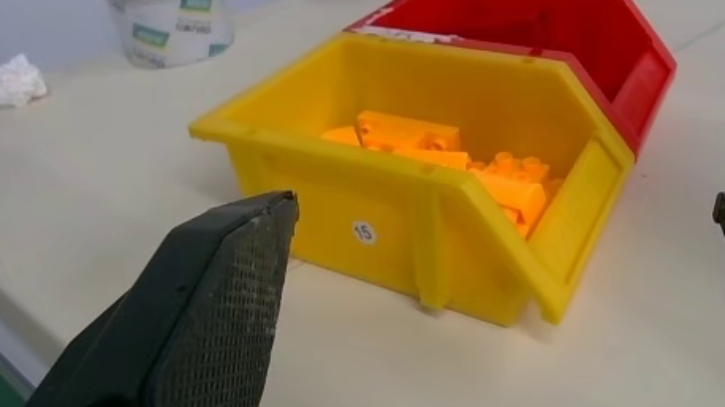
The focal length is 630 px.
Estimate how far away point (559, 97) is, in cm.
30.9
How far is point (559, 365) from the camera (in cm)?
23.5
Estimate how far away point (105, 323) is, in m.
0.064
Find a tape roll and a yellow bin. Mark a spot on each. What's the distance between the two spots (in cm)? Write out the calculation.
Tape roll: pixel (170, 26), depth ≈ 51.6 cm
Yellow bin: pixel (417, 205), depth ≈ 24.0 cm
Difference in the image plane ≈ 25.5 cm
Depth difference = 51.6 − 24.0 = 27.6 cm
Total distance = √(difference in the image plane² + depth difference²) = √(25.5² + 27.6²) = 37.6 cm
